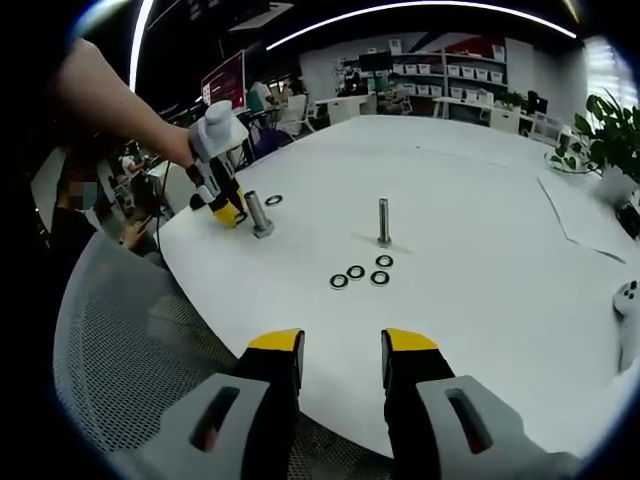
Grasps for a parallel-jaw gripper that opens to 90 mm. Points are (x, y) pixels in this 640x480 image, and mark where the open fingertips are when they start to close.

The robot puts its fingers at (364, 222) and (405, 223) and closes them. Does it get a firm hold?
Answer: Yes

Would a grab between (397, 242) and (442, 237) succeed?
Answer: No

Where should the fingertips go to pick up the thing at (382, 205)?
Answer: [[372, 222], [396, 223]]

